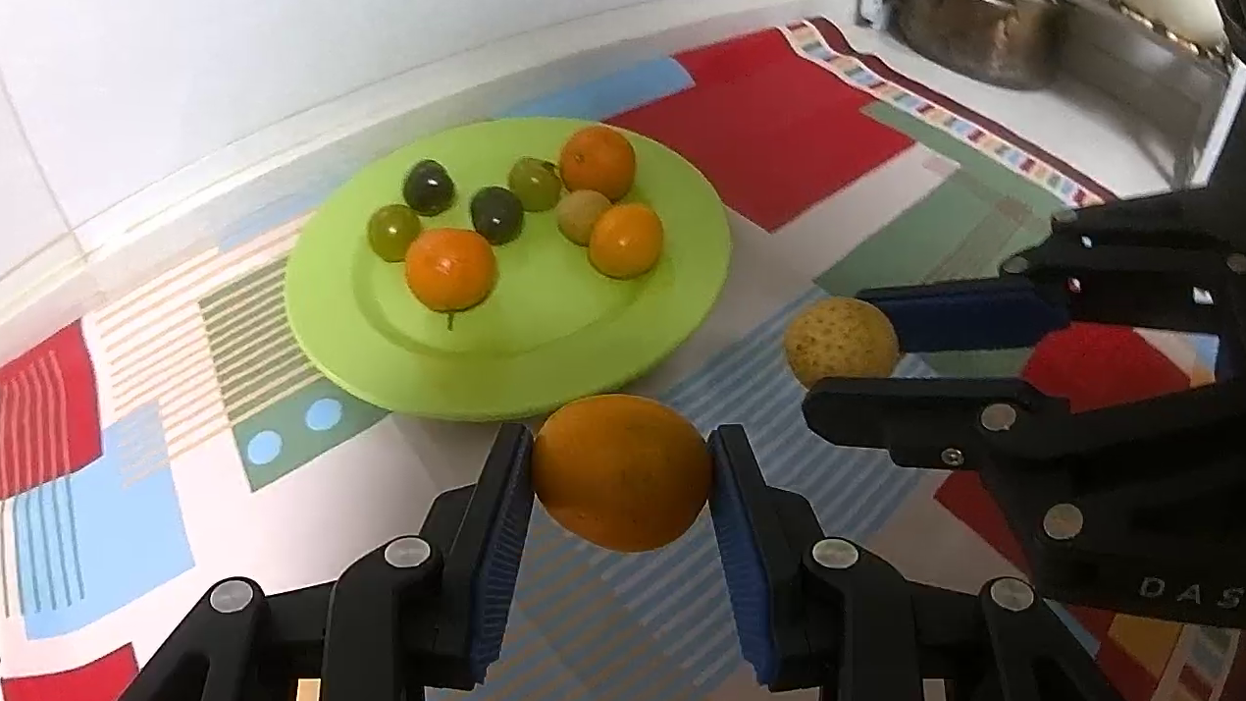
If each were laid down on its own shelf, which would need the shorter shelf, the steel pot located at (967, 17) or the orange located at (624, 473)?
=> The orange
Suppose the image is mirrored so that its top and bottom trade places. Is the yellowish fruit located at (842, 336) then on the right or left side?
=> Right
